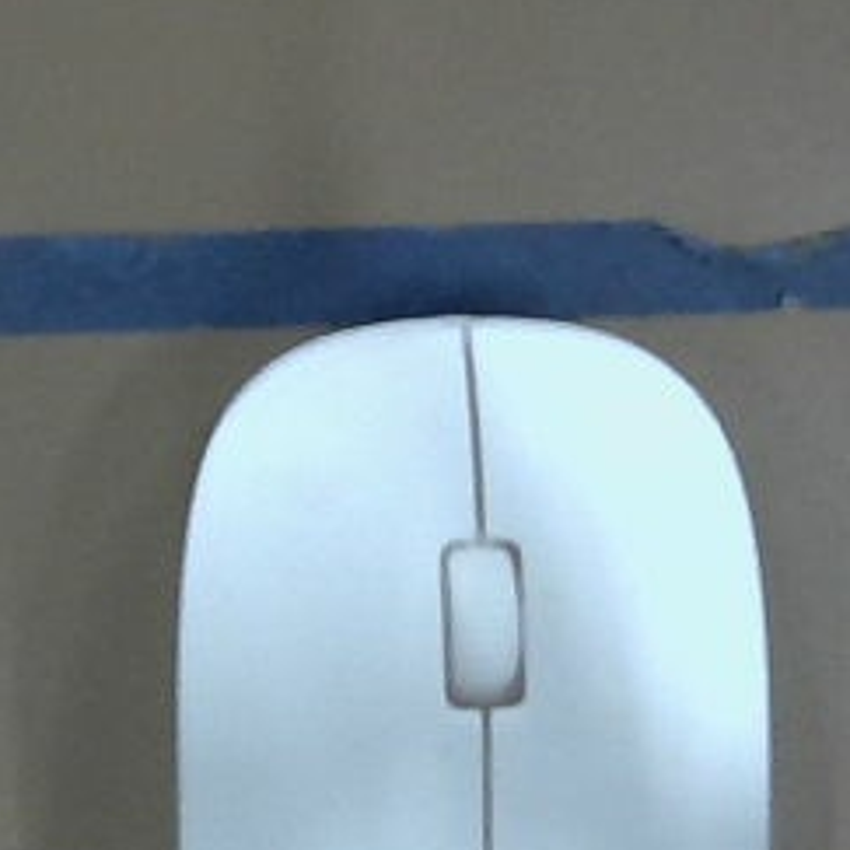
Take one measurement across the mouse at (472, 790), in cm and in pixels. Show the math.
Physical size ≈ 5.7 cm
Endpoints: (180, 790), (767, 790)
Apparent size = 767 - 180 = 587 px
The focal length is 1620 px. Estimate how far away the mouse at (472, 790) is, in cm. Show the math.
Distance = focal length * physical size / apparent size = 1620 * 5.7 / 587 = 15.7 cm
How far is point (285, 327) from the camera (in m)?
0.164
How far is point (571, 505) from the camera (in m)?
0.154
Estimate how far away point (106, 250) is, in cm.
16.0
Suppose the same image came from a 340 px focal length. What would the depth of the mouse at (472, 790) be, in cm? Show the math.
Distance = focal length * physical size / apparent size = 340 * 5.7 / 587 = 3.3 cm
